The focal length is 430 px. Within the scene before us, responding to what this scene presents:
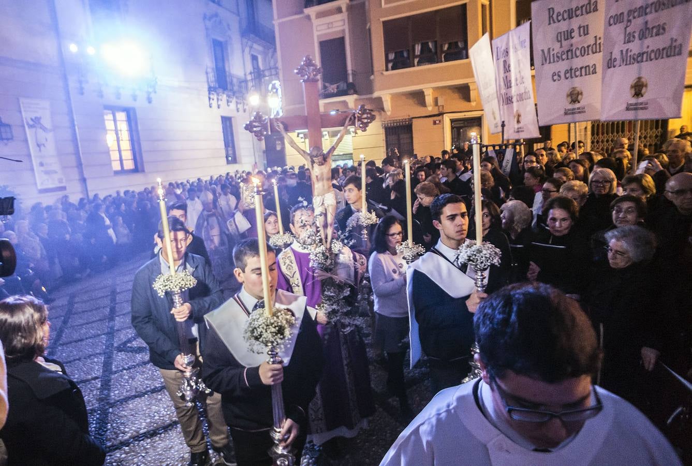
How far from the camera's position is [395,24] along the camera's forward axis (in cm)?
1606

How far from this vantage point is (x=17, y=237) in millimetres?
7586

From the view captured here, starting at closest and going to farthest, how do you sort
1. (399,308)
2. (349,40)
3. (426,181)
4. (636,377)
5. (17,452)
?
(17,452)
(636,377)
(399,308)
(426,181)
(349,40)

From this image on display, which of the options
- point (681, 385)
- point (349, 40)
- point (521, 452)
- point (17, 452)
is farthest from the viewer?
point (349, 40)

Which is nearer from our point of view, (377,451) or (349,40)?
(377,451)

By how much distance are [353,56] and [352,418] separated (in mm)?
17147

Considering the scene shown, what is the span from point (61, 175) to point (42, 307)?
13105 mm

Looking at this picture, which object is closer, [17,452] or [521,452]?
[521,452]

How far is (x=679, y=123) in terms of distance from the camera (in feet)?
44.5

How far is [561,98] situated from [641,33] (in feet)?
3.70

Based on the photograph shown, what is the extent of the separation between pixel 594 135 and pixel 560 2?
11.7 m

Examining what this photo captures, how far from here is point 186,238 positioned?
137 inches

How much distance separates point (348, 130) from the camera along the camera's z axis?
5742 millimetres

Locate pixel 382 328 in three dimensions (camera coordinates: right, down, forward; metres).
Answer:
(0.32, 0.83, 3.77)

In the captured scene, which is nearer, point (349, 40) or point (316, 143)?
point (316, 143)

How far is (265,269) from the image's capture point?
168cm

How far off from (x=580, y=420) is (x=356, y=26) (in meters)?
19.0

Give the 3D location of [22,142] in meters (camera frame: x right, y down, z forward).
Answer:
(-9.00, -2.51, 12.05)

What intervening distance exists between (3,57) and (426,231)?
12.8 meters

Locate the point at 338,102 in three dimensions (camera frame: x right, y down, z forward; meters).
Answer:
(-0.33, -5.54, 18.34)

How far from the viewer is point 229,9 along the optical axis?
76.9ft

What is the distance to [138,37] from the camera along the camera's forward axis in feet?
54.9

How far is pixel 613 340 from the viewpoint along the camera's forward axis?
9.02 ft
